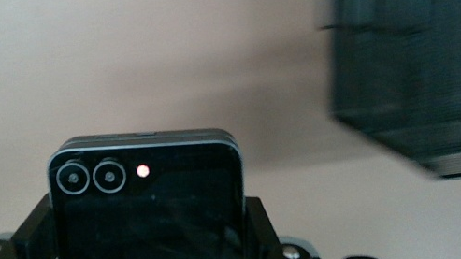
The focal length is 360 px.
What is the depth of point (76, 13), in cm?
35.9
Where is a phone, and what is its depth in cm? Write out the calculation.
Position in the image: (147, 205)
Endpoints: (54, 223), (243, 213)
Size in the image = √((243 - 54)² + (223 - 213)²) = 189 px
Real size ≈ 7.3 cm
Depth = focal length × real size / size in the image = 360 × 7.3 / 189 = 13.9 cm
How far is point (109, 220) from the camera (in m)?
0.138
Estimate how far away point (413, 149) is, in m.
0.289
